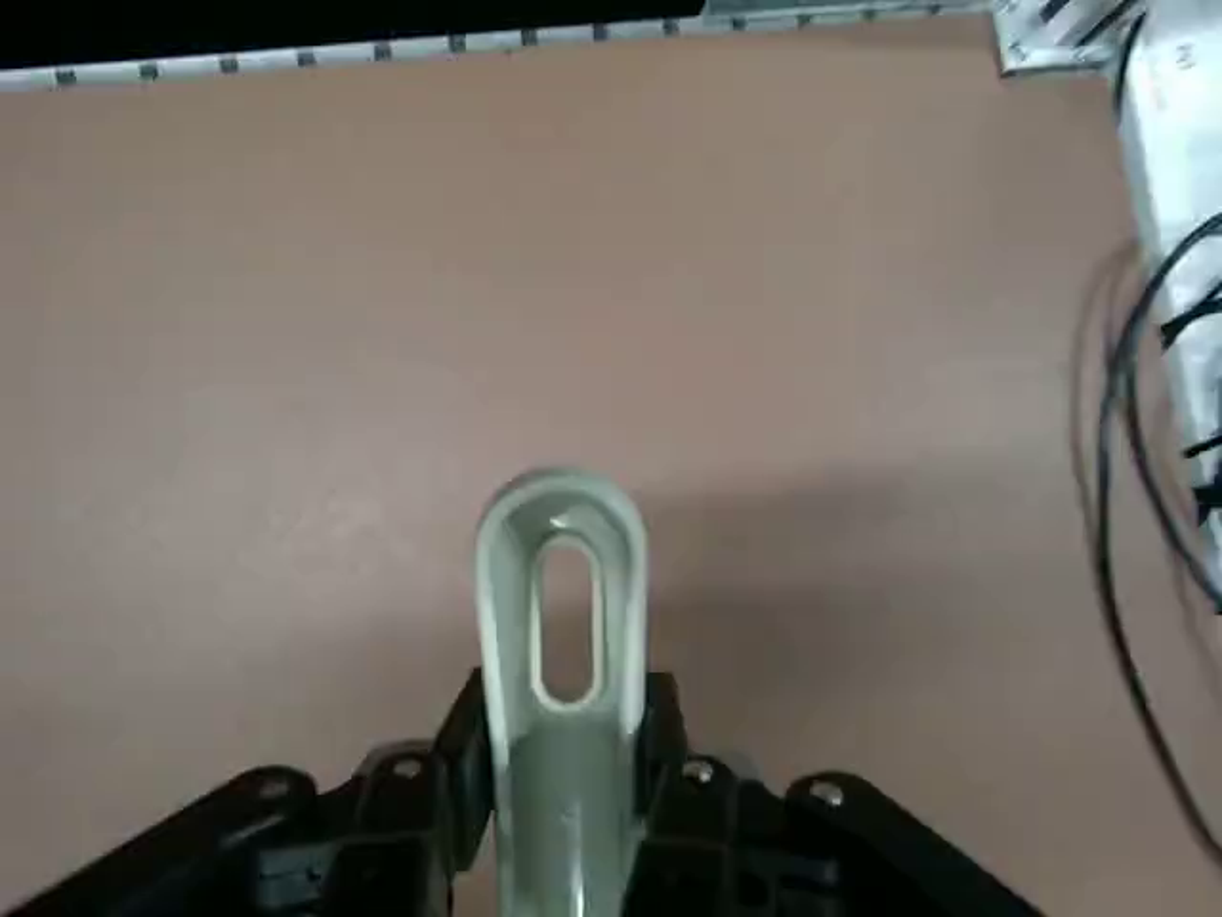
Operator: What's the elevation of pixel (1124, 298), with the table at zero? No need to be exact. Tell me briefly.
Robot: Its height is 0 centimeters.
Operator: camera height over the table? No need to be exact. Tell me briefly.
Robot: It's 38 centimeters up.
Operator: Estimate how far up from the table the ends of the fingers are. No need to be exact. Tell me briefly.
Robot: The drop is 23 centimeters.
